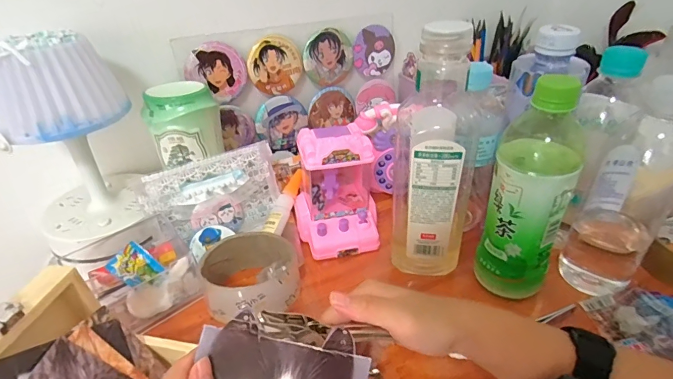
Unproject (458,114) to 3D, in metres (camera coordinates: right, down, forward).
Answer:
(0.121, -0.075, 0.392)

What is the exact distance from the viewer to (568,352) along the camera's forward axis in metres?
0.276

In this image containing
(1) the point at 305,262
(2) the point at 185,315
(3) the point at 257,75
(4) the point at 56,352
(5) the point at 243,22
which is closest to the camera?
(4) the point at 56,352

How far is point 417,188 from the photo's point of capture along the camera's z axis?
0.366 m

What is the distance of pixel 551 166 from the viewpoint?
1.157 feet

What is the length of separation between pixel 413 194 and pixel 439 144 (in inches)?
2.25

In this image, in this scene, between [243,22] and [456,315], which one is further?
[243,22]

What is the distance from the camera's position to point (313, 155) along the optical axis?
415 millimetres

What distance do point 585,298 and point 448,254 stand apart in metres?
0.137

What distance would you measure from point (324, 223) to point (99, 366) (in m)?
0.252

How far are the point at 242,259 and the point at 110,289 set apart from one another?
128 mm

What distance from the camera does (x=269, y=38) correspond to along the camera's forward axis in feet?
1.602

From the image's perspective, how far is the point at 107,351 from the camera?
286 millimetres

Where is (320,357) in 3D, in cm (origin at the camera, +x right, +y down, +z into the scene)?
(-1.0, 10.9, 25.7)

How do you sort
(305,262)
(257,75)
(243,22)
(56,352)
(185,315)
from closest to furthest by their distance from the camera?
(56,352) → (185,315) → (305,262) → (257,75) → (243,22)

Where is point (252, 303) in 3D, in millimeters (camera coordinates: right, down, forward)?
(-79, 106, 369)

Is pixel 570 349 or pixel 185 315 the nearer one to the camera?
pixel 570 349

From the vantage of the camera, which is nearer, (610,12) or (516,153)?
(516,153)

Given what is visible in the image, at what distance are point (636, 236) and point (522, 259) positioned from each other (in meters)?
0.115

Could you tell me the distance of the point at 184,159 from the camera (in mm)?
423

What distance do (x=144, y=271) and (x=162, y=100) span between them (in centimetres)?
17.5

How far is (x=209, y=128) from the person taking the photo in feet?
1.415

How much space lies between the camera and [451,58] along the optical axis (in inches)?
12.60
